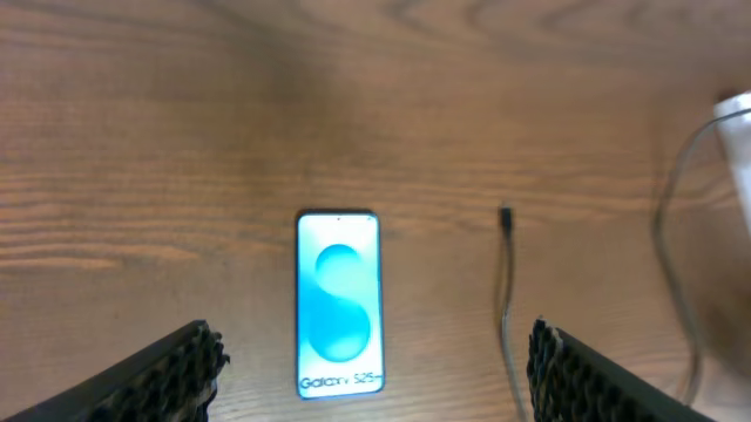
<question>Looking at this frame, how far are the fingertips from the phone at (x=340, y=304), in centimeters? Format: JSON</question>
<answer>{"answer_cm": 25}</answer>
